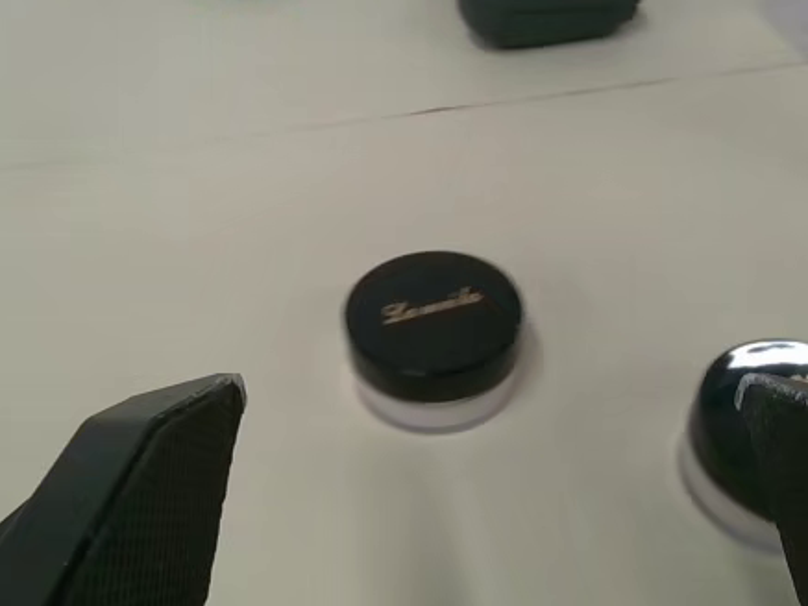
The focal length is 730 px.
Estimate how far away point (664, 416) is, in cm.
21.3
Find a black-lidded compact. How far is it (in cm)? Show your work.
Location: (435, 316)
Edges: (433, 252), (433, 431)
Size in pixels = 431 − 252 = 179 px
Real size ≈ 5.6 cm
Depth = focal length × real size / size in pixels = 730 × 5.6 / 179 = 22.8 cm
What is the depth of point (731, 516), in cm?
18.2
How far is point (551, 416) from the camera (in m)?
0.217
